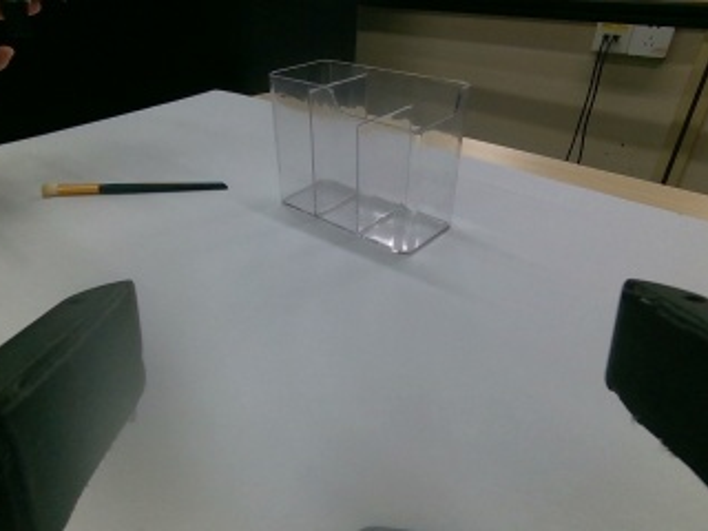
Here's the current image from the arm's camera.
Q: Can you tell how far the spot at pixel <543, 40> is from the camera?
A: Close to 138.5cm.
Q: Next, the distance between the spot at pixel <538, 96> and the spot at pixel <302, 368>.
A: I get 146.3cm.
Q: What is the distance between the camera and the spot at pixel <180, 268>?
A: It's roughly 30.7cm from the lens.
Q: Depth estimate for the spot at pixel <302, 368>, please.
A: About 23.5cm from the camera.
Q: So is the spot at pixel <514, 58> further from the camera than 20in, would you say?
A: yes
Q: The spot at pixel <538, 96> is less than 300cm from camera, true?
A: yes
